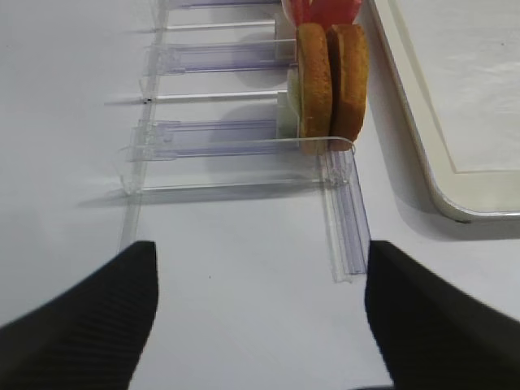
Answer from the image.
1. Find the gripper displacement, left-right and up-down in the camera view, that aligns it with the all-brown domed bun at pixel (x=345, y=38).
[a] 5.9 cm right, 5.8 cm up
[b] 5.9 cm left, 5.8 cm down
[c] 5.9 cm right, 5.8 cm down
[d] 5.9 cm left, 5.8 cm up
[a]
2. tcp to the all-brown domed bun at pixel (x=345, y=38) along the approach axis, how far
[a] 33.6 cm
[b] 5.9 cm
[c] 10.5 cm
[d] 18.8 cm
[d]
